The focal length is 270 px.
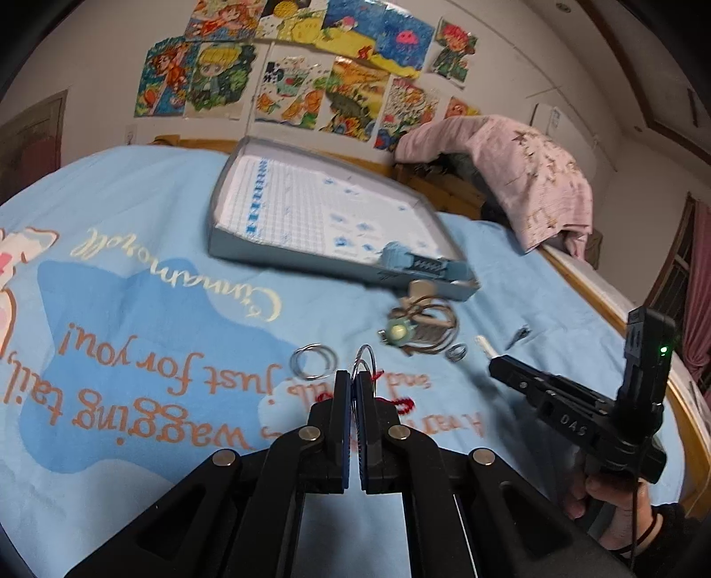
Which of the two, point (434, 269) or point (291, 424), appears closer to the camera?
point (291, 424)

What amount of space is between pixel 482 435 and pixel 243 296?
0.22 metres

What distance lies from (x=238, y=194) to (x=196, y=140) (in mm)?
920

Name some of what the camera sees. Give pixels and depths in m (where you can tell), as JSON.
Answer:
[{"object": "small silver ring", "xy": [457, 352]}, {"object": "blue blanket", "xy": [133, 214], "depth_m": 0.181}]

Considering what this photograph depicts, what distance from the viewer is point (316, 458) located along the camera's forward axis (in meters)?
0.07

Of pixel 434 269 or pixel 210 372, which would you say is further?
pixel 434 269

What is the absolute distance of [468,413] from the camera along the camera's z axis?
0.622 ft

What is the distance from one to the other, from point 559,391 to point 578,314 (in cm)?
35.4

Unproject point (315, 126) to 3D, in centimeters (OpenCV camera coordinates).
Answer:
(-15.2, -78.0, 96.6)

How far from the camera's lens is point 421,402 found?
0.19 m

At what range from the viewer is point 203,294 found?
193 millimetres

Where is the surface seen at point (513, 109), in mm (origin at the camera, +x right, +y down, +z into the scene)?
(942, -1172, 1060)

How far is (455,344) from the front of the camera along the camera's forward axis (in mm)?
273

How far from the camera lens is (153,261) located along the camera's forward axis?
18.0cm

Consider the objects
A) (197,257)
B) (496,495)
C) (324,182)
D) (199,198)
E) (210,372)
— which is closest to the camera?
(496,495)

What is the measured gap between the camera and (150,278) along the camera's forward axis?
17.0cm

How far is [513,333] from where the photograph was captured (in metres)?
0.31

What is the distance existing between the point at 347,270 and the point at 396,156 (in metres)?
1.01
